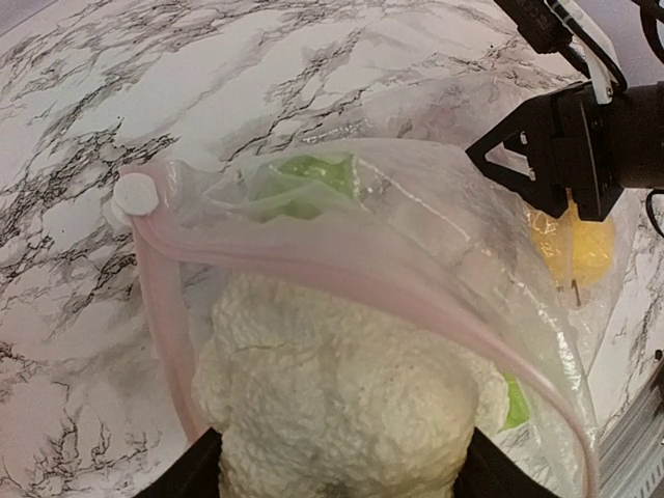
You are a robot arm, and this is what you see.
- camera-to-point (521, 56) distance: 309 mm
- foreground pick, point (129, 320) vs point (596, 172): Point (596, 172)
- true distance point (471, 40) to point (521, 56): 64 mm
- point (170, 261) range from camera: 202 mm
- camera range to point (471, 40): 301 mm
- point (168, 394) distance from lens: 187 mm
